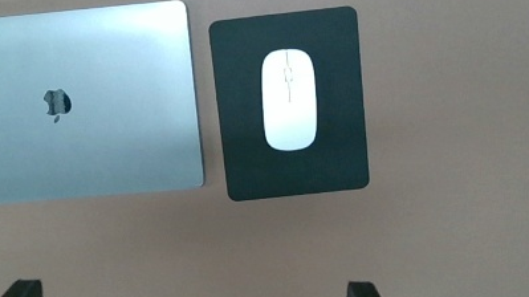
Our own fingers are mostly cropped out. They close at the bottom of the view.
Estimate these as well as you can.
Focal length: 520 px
the white mouse left/right from fingers (centimeters; count right as positive)	8
forward reach from the jaw tips to the white mouse (centimeters)	41
